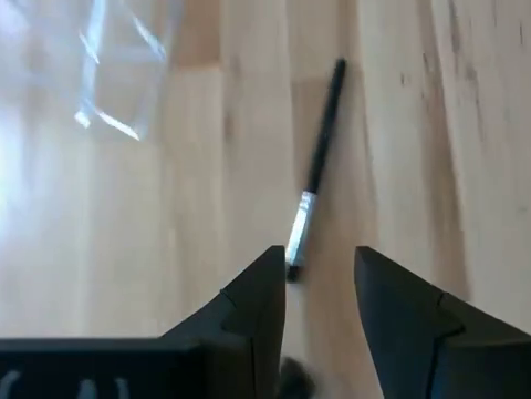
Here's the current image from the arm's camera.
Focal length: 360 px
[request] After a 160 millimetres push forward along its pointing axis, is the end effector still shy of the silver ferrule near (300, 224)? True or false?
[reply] false
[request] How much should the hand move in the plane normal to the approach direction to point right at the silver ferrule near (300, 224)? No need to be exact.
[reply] left by 6 millimetres, then down by 27 millimetres
